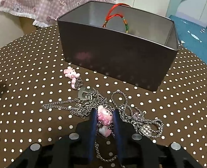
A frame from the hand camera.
**How far is the spot at x=128, y=158 from where the picture was taken? Roughly is fine.**
It's about 0.07 meters away.

**I'm trying to tell which is farther from the camera, the spot at x=74, y=67 or the pink cat charm @ x=104, y=116.**
That's the spot at x=74, y=67.

**Which one is more in the foreground, the spot at x=89, y=131 or the open grey tin @ x=119, y=58?**
The spot at x=89, y=131 is the nearer one.

